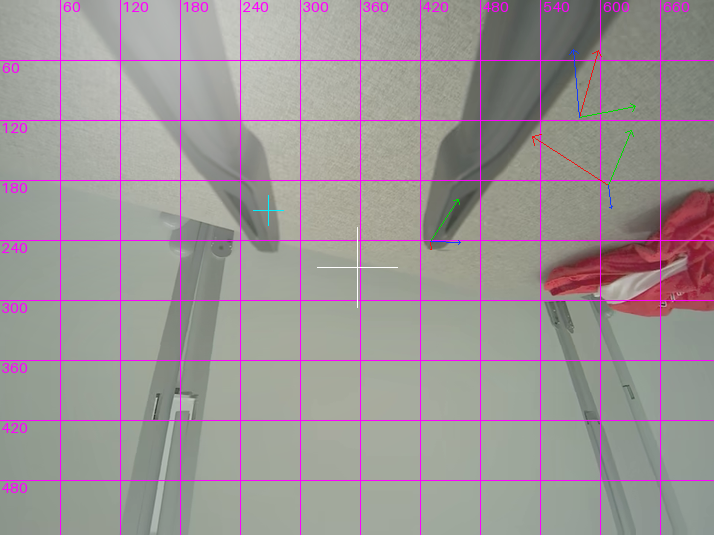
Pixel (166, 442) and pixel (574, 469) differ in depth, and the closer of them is pixel (166, 442).
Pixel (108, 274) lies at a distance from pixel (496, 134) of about 62.6 cm.
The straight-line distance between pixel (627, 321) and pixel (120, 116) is 113.3 cm.
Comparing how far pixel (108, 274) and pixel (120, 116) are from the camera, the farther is pixel (108, 274).
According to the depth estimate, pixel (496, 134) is 7.1 cm from the camera.
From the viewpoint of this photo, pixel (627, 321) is 93.4 cm away.
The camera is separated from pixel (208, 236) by 65.7 cm.
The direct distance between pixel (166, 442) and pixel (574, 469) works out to 90.4 cm.
